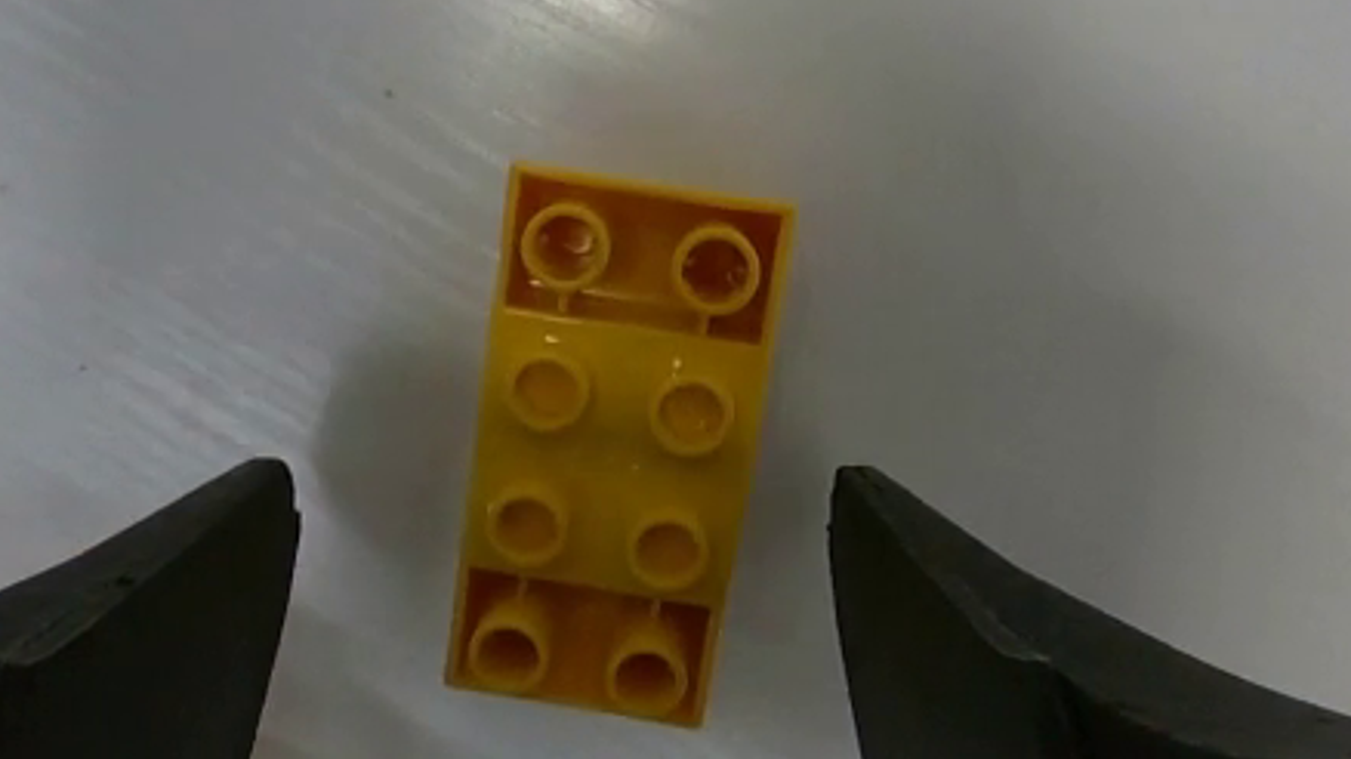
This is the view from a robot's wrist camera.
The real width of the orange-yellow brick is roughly 31 mm.
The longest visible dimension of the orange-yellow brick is 61 mm.
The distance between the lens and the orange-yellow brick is 135 mm.
